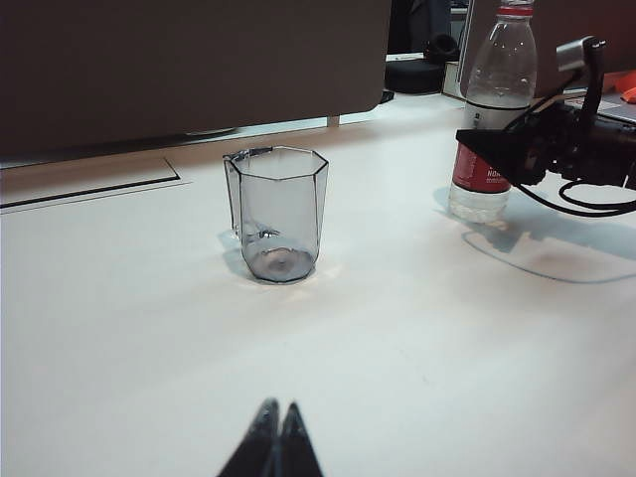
the bottle @ <500, 93> less than 70 cm from the end effector fingertips
Write 1 for yes and 0 for no. 1
